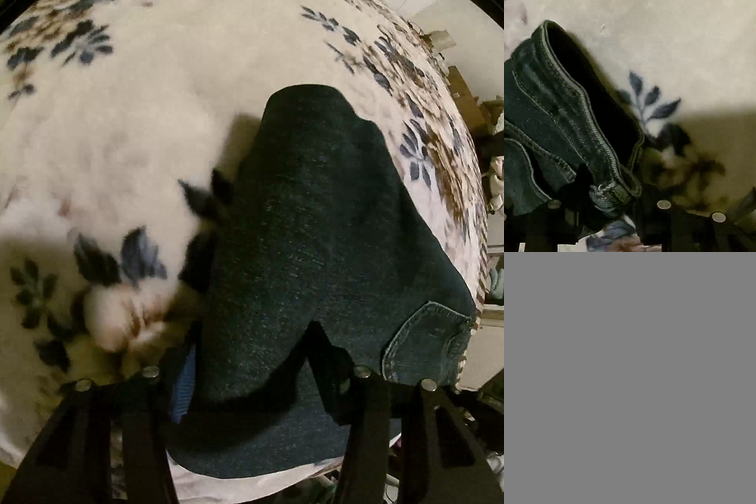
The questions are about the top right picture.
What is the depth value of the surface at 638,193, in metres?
0.088
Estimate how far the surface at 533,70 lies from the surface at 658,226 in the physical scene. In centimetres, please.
10.8
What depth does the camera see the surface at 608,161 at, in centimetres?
9.0
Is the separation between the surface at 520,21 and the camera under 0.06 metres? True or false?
false
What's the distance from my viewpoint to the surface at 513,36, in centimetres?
15.0
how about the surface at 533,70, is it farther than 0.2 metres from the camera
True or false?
false
